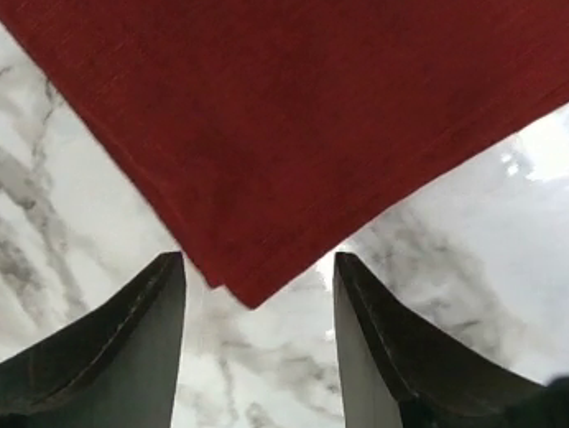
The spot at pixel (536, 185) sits 21 centimetres from the camera.
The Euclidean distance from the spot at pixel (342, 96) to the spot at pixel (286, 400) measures 13 centimetres.
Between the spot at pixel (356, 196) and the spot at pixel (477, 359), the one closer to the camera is the spot at pixel (477, 359).
